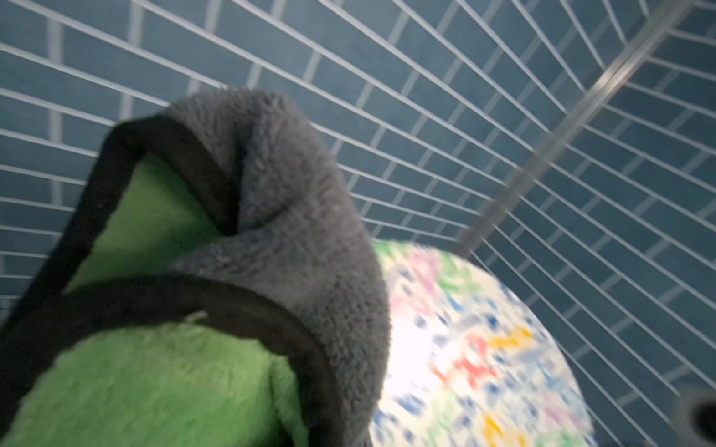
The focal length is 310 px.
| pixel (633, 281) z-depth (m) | 0.616 |
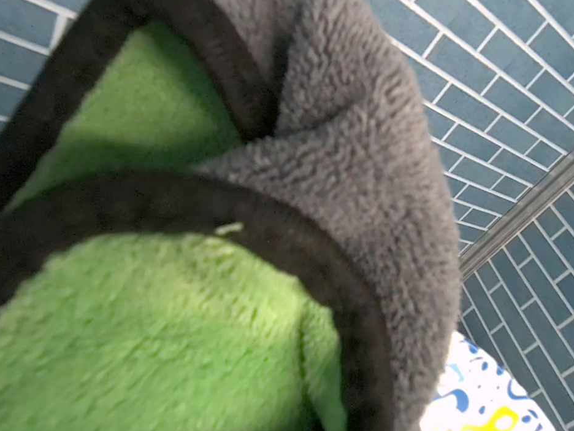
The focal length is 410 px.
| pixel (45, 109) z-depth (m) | 0.072 |
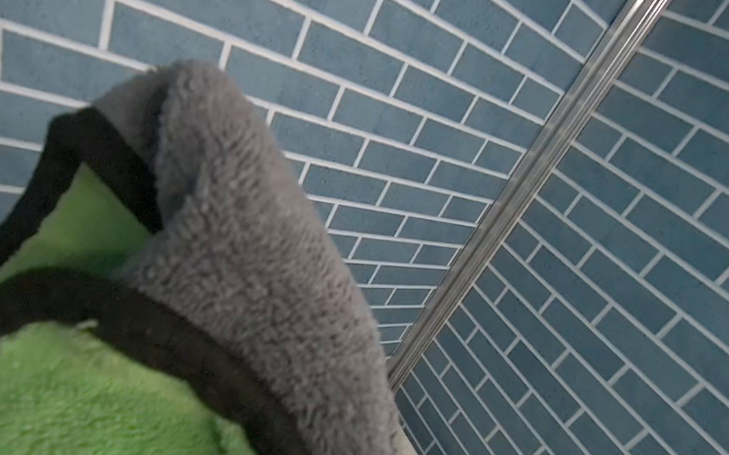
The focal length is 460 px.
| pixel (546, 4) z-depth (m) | 0.540 |
